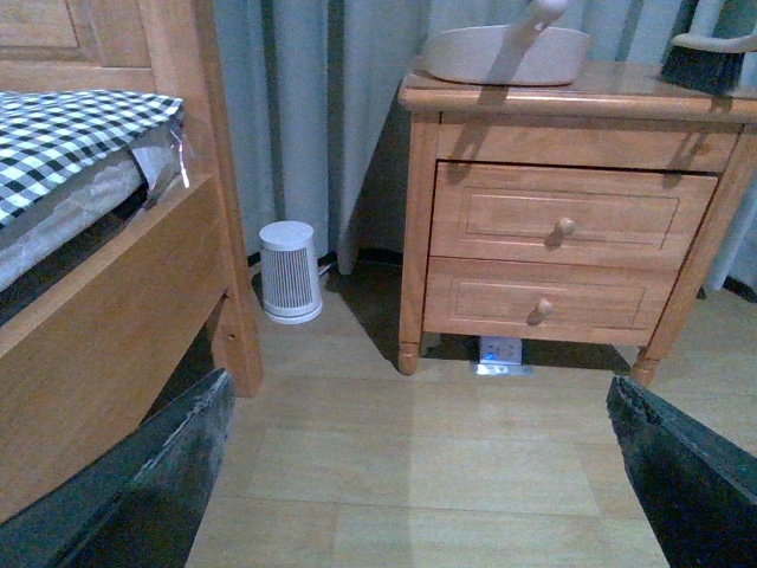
### With x growing to the right, is centre_x minus the black-and-white checked cover located at (56,135)'s x less than zero?
no

### For the longest reach from an image edge to the black-and-white checked cover located at (56,135), should the arm enter from the right or left edge?
right

